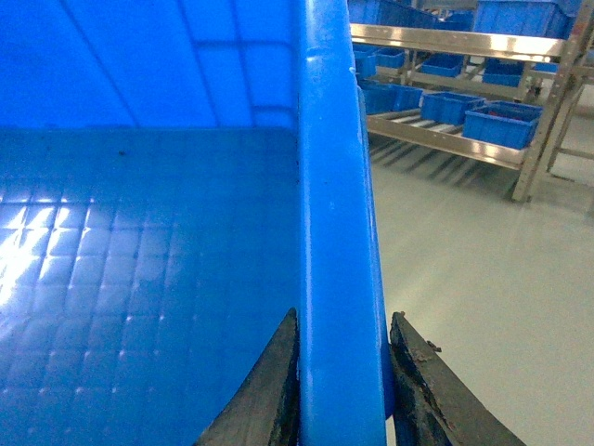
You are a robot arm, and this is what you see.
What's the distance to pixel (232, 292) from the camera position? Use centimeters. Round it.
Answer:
24
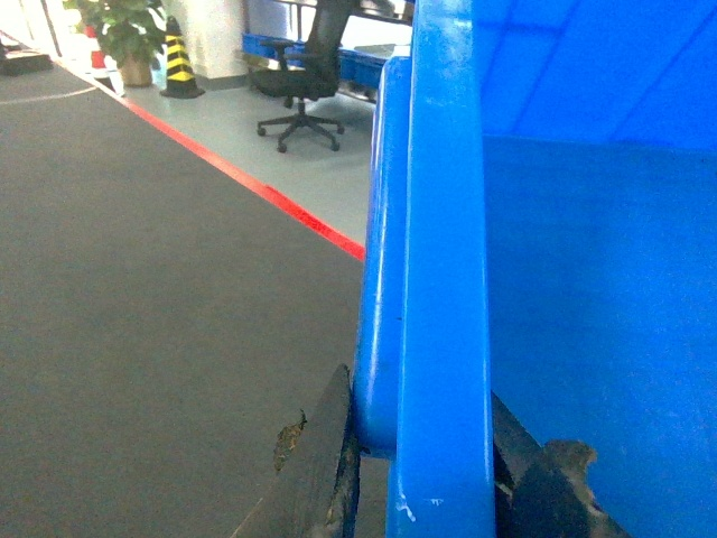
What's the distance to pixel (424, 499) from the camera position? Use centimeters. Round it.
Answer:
6
